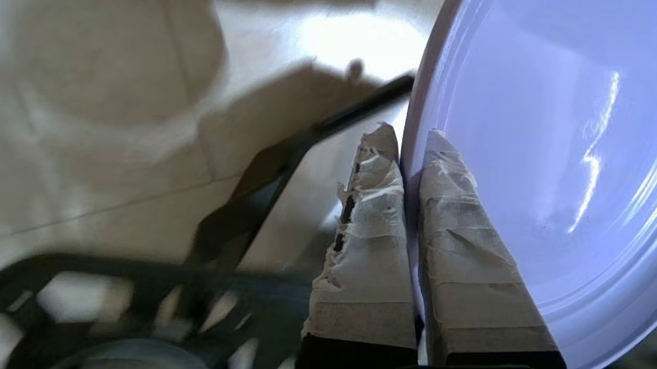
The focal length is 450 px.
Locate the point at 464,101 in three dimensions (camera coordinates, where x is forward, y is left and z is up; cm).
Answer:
(14.9, -4.6, 2.8)

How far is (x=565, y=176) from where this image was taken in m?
0.178

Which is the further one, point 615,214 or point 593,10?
point 615,214

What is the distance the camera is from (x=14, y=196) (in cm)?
60.0

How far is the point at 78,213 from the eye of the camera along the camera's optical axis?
0.624 metres

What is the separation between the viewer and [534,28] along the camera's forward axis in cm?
14.8

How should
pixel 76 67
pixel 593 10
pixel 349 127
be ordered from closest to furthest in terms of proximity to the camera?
pixel 593 10 → pixel 349 127 → pixel 76 67

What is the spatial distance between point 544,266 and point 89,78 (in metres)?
0.573

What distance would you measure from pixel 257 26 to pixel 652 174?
20.51 inches

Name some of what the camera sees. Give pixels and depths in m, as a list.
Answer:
- plate [603, 123]: 0.175 m

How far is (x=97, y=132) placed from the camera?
599 millimetres

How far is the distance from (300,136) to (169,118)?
0.231 meters

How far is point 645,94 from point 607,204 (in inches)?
1.95

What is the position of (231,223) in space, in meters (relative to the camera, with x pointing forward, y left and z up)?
(0.462, 0.095, -0.039)

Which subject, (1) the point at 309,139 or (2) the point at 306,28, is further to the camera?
(2) the point at 306,28

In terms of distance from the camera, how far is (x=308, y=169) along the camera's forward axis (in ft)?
1.486

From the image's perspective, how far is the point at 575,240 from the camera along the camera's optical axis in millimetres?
192

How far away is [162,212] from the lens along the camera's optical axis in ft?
2.139
